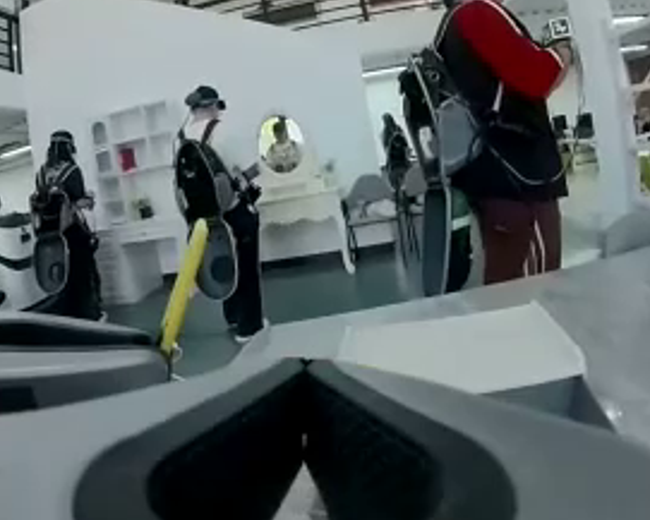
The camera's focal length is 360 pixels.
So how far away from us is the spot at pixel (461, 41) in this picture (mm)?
Roughly 919 mm

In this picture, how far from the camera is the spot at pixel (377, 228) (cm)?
Roughly 340.0 cm

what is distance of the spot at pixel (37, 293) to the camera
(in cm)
Roughly 280.0 cm

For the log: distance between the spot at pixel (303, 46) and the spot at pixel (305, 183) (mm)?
Roughly 1345 mm

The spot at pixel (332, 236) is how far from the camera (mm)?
Roughly 3267 mm

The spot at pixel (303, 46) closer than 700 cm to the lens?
Yes

